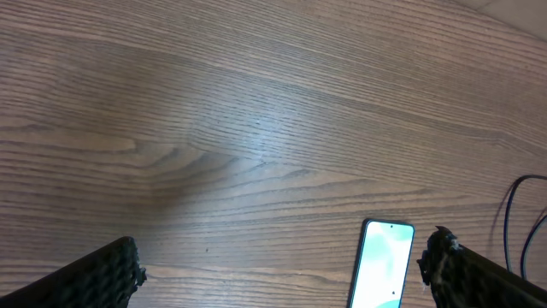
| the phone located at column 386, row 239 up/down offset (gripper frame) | Down 7.1 inches. |
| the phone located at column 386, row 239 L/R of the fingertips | Right. |
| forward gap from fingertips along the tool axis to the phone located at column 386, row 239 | 7.8 inches. |
